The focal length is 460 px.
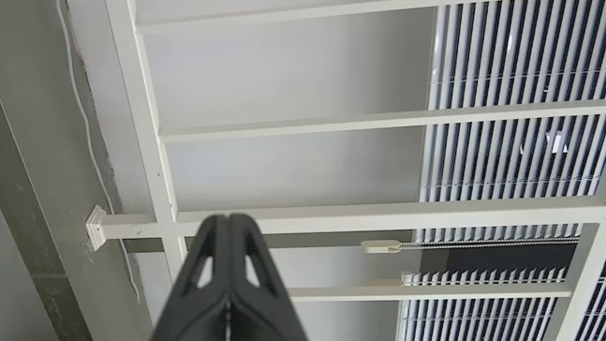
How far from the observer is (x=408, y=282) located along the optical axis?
106.7cm

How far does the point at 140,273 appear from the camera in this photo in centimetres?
115.3

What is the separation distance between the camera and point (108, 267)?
3.104ft

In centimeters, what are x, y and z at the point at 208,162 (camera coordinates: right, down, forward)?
(-22.3, -2.0, 107.5)

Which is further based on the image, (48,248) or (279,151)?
(279,151)

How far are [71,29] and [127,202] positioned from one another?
0.419 meters

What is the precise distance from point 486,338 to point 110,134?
995mm

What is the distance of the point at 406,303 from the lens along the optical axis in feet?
3.517

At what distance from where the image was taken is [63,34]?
816mm

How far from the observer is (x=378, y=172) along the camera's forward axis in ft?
3.719

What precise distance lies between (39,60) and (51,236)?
0.989 feet

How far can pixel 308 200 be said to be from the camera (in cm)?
115.9

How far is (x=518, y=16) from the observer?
0.808 metres

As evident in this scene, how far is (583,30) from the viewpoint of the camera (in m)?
0.825

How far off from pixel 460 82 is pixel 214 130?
42.4 cm

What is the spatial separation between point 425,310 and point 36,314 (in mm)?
832

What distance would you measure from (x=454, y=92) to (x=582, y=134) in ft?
0.819

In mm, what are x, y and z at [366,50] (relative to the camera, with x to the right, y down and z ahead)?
(123, -242, 990)

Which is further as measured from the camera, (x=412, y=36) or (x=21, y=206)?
(x=412, y=36)

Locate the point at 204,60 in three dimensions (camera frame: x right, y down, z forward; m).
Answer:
(-0.208, -0.234, 0.968)

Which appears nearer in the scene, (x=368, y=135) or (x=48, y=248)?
(x=48, y=248)
